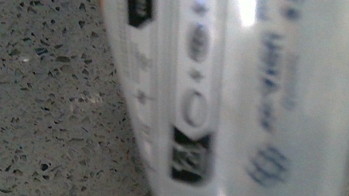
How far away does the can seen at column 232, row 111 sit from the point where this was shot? Approximately 5.1 centimeters.
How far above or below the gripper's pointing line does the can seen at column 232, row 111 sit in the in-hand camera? Just 4.6 centimeters up.
